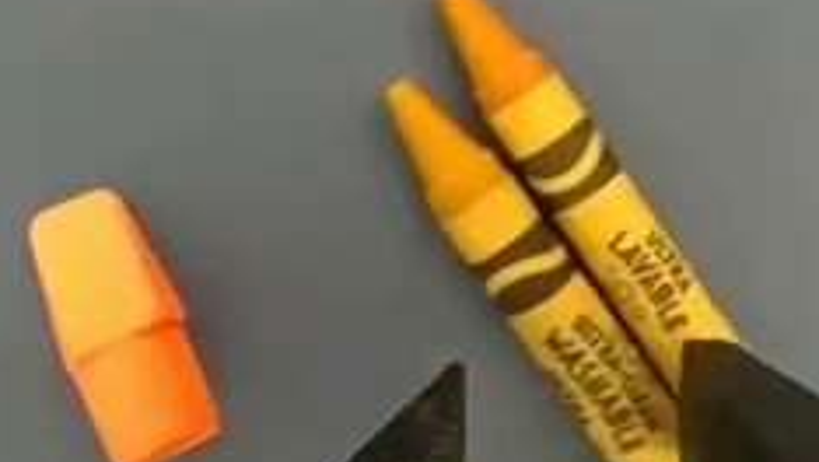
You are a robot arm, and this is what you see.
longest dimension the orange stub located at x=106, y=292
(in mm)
25

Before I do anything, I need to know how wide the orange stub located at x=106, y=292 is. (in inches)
0.4

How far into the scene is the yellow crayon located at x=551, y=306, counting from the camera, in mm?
110

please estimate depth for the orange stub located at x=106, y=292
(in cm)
10.2

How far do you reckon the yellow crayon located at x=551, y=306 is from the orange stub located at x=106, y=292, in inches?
1.6

